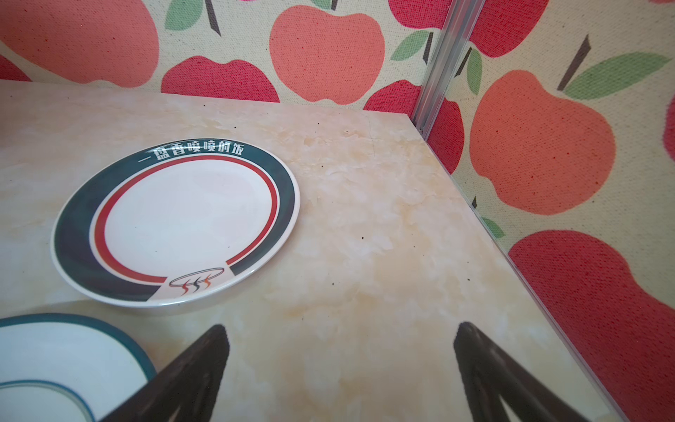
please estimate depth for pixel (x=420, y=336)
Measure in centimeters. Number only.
17.8
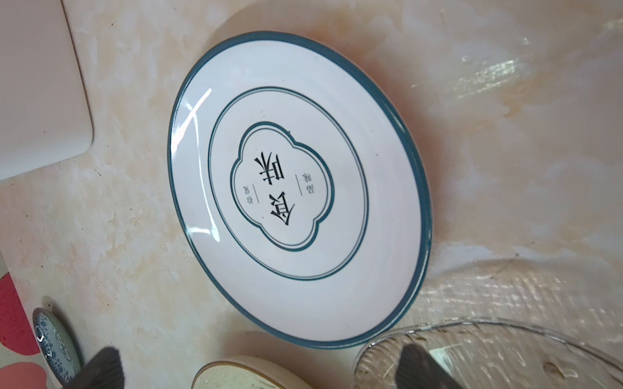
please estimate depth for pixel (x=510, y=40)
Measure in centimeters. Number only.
14.3
